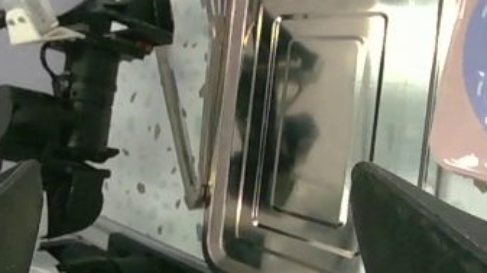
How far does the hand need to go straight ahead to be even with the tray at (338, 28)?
319 millimetres
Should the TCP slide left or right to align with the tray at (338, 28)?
right
